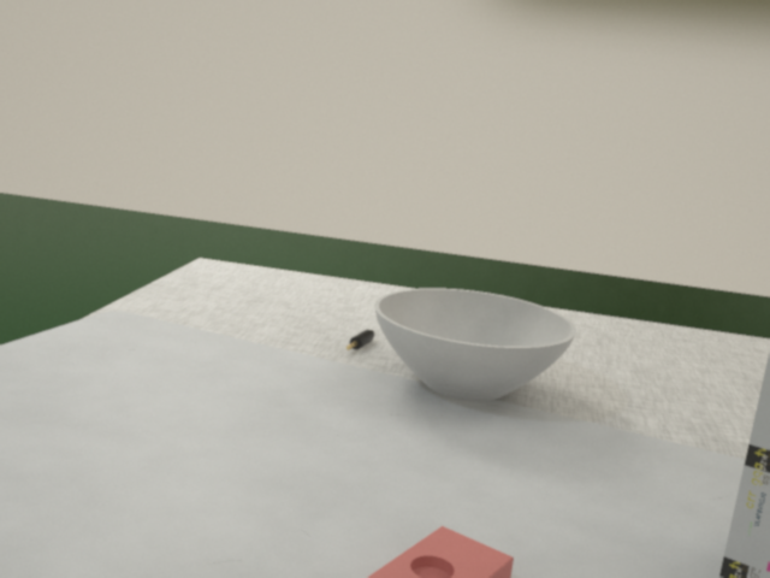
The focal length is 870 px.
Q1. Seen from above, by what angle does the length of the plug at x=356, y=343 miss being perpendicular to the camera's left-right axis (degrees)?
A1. Approximately 21°

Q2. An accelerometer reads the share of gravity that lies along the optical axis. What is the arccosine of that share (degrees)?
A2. Approximately 76°

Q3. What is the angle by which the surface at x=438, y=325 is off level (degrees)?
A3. Approximately 51°

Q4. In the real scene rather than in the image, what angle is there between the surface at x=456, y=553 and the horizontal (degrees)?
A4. Approximately 0°

